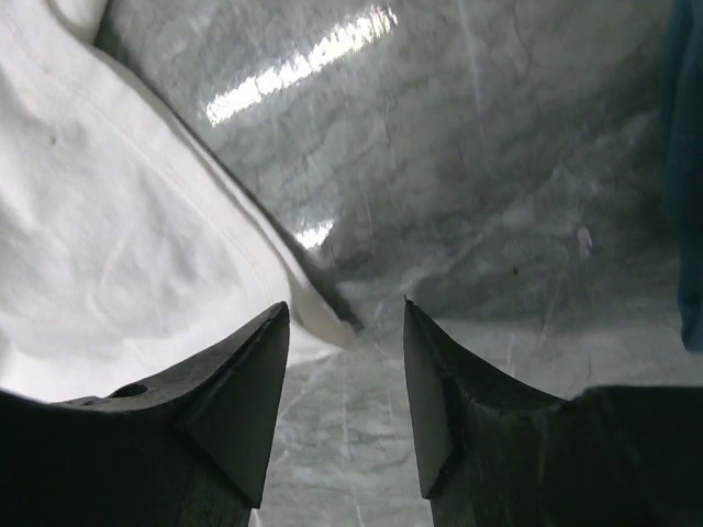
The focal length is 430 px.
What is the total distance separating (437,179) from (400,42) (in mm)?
38

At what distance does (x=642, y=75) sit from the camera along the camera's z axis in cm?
9.8

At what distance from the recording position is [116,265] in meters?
0.17

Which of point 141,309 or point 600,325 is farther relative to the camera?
point 141,309

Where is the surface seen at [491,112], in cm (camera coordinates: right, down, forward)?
(3.4, -3.9, 11.2)

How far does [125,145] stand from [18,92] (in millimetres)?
36

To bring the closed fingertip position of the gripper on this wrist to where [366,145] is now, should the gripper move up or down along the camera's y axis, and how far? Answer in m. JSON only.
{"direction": "up", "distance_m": 0.053}

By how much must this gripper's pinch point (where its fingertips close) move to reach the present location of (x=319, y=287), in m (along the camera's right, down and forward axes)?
(-0.010, -0.009, 0.013)

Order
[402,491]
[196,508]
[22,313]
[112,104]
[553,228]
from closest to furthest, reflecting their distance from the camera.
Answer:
[196,508]
[553,228]
[112,104]
[22,313]
[402,491]

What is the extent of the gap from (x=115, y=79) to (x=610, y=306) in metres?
0.17

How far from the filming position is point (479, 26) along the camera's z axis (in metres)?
0.10

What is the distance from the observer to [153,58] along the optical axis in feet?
0.44

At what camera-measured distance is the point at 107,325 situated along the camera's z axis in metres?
0.19

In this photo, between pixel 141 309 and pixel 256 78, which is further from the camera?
pixel 141 309

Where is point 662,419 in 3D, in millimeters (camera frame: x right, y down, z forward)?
(23, 12, 32)

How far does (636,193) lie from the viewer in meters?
0.11

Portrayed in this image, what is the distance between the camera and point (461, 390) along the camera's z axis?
0.250 ft

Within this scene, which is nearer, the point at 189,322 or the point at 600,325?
the point at 600,325

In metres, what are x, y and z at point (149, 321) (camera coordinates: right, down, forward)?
(-0.093, 0.026, 0.190)

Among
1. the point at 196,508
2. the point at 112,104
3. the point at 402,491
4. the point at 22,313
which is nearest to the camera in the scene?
the point at 196,508

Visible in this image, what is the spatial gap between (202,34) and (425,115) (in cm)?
7.0

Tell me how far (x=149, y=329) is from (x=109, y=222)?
0.06 m

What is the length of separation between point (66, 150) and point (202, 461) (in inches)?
5.33

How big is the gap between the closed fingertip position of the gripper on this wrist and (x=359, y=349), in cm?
2.9

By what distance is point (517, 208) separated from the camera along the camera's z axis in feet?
0.40

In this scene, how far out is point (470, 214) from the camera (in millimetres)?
128

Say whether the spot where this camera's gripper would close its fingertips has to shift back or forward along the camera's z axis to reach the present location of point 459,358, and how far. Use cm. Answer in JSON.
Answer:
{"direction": "back", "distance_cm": 5.3}
